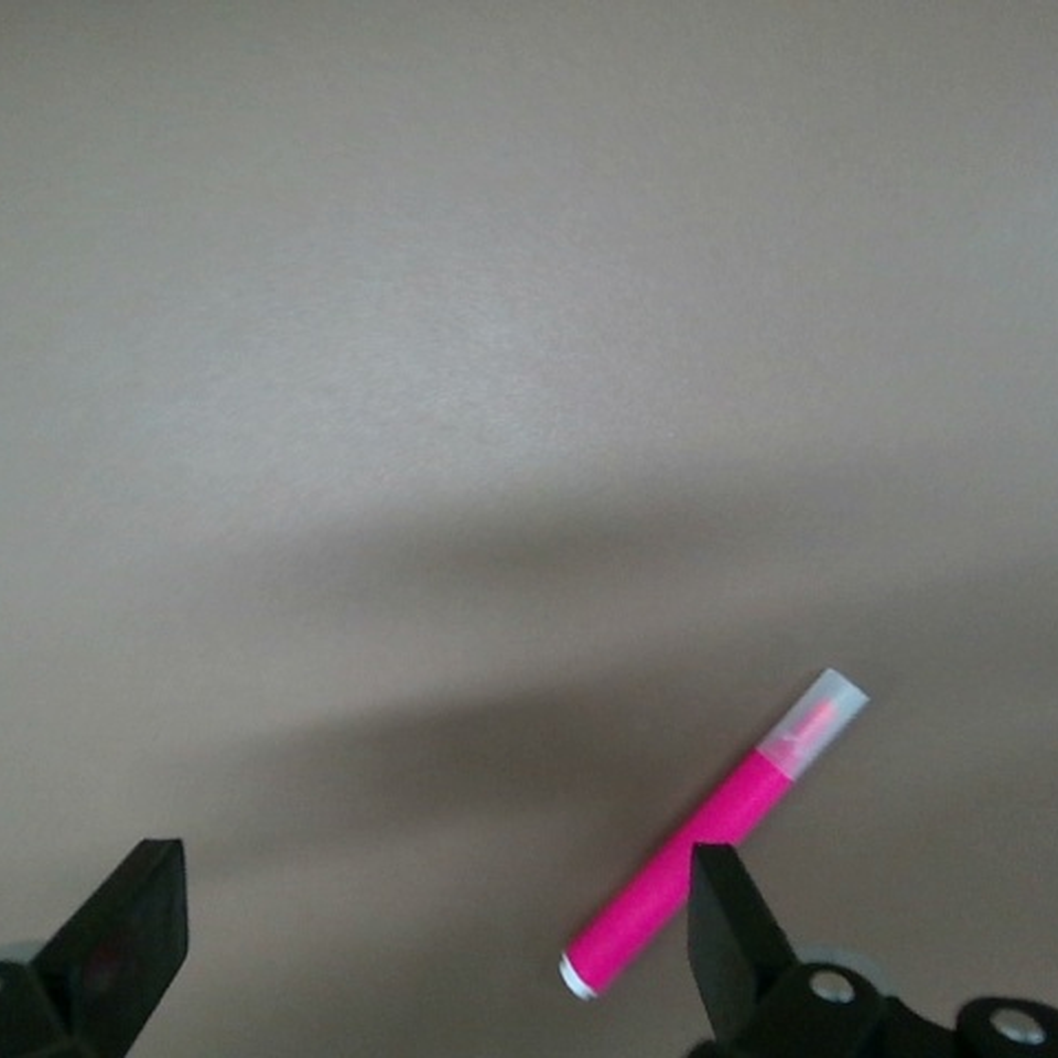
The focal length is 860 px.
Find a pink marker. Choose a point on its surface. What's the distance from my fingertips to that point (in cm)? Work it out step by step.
Where the fingertips would meet: pixel (440, 861), depth ≈ 16.4 cm
Pink marker: pixel (607, 946), depth ≈ 26.9 cm
Forward = object depth − fingertip depth = 26.9 − 16.4 = 10.5 cm
Right of the fingertips ≈ 4.6 cm
Down from the fingertips ≈ 6.7 cm
Distance = √(forward² + right² + down²) = √(10.5² + 4.6² + 6.7²) = 13.3 cm
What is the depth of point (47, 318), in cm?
25.4
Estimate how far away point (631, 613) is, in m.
0.266
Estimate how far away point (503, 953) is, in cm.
27.6
